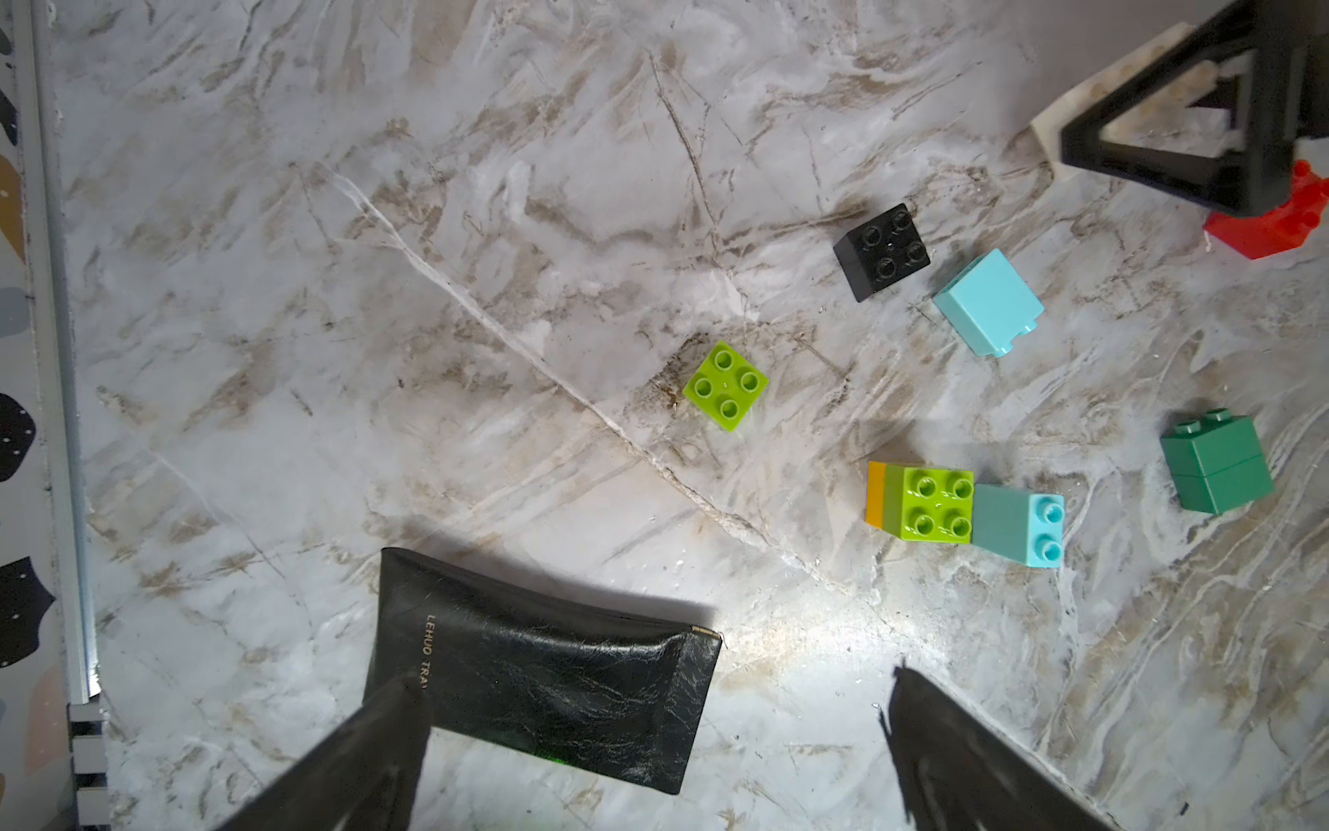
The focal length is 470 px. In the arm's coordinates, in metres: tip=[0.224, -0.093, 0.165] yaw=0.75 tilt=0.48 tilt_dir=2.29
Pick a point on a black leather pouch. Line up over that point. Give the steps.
Black leather pouch: pixel (545, 690)
Going straight down, the gripper lands at: (652, 533)
Error right in the image ≈ -0.053 m
Error up in the image ≈ -0.071 m
Image right, in the arm's axes = (cos(yaw), sin(yaw)) = (cos(0.75), sin(0.75)) = (0.732, 0.682)
Image up, in the arm's axes = (-sin(yaw), cos(yaw)) = (-0.682, 0.732)
Move = error right × image right + error up × image up = -0.053 × (0.732, 0.682) + (-0.071) × (-0.682, 0.732) = (0.010, -0.088) m
Goal = tip + move = (0.224, -0.093) + (0.010, -0.088) = (0.234, -0.181) m
Distance to move = √(0.010² + (-0.088)²) = 0.089 m
Lined up to begin with (within 0.02 m)? 0.089 ≥ 0.02, so no
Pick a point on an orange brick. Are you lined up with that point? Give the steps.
Orange brick: pixel (875, 496)
Going straight down, the gripper lands at: (652, 533)
Error right in the image ≈ 0.116 m
Error up in the image ≈ 0.020 m
Image right, in the arm's axes = (cos(yaw), sin(yaw)) = (cos(0.75), sin(0.75)) = (0.732, 0.682)
Image up, in the arm's axes = (-sin(yaw), cos(yaw)) = (-0.682, 0.732)
Move = error right × image right + error up × image up = 0.116 × (0.732, 0.682) + 0.020 × (-0.682, 0.732) = (0.071, 0.094) m
Goal = tip + move = (0.224, -0.093) + (0.071, 0.094) = (0.295, 0.001) m
Distance to move = √(0.071² + 0.094²) = 0.118 m
Lined up (within 0.02 m)? 0.118 ≥ 0.02, so no
